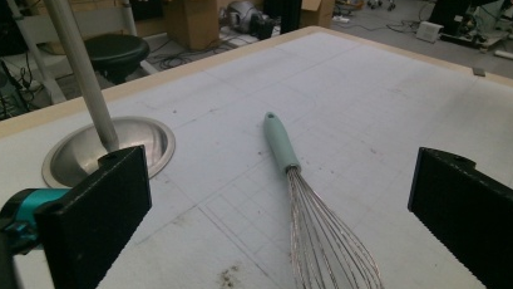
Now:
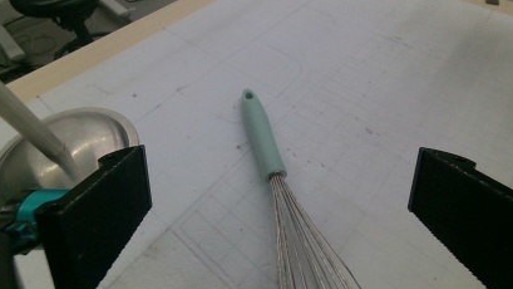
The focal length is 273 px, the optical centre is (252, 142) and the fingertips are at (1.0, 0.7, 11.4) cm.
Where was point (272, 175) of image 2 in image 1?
[288, 169]
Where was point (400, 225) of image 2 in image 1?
[402, 221]
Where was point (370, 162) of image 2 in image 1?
[374, 173]
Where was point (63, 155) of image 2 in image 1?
[113, 143]
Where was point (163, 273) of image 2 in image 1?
[188, 237]
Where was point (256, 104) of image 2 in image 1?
[277, 122]
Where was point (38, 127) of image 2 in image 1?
[106, 119]
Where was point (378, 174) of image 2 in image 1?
[381, 182]
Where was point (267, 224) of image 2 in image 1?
[282, 210]
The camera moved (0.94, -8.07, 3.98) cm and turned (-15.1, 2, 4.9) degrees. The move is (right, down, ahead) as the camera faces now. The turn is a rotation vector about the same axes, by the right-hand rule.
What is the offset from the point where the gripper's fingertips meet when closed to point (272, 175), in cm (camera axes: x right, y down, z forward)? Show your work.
In image 1: (288, 169)
Lens distortion: small
With the camera's turn undone = (288, 169) rotated by (15.1, -2, -4.9) degrees = (278, 94)
Parallax in y = 94 - 175 = -81 px
Pixels from centre = 94 - 142 = -48 px
Depth = (focal length · move down - pixels from centre · move ahead) / parallax = (273 · (-8.07) - (-48) · 3.98) / (-81) = (-2203.11 - (-191.04)) / (-81) = -2012.07 / (-81) = 24.8 cm
Right of the camera = (x - centre x) · depth / focal length = (272 - 252) · 24.8 / 273 = 1.8 cm
Down from the camera = (y - centre y) · depth / focal length = (175 - 142) · 24.8 / 273 = 3.0 cm
Offset = (right, down, depth) - fingertips = (1.8, 3.0, 24.8) - (1.0, 0.7, 11.4) = (0.8, 2.3, 13.4) cm
Would the fingertips close on that exact spot? no
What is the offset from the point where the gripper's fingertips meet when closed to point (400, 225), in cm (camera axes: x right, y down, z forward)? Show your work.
In image 1: (402, 221)
Lens distortion: small
With the camera's turn undone = (402, 221) rotated by (15.1, -2, -4.9) degrees = (388, 134)
Parallax in y = 134 - 225 = -91 px
Pixels from centre = 134 - 142 = -8 px
Depth = (focal length · move down - pixels from centre · move ahead) / parallax = (273 · (-8.07) - (-8) · 3.98) / (-91) = (-2203.11 - (-31.84)) / (-91) = -2171.27 / (-91) = 23.9 cm
Right of the camera = (x - centre x) · depth / focal length = (400 - 252) · 23.9 / 273 = 13.0 cm
Down from the camera = (y - centre y) · depth / focal length = (225 - 142) · 23.9 / 273 = 7.3 cm
Offset = (right, down, depth) - fingertips = (13.0, 7.3, 23.9) - (1.0, 0.7, 11.4) = (12.0, 6.6, 12.5) cm
Would the fingertips close on that exact spot? no
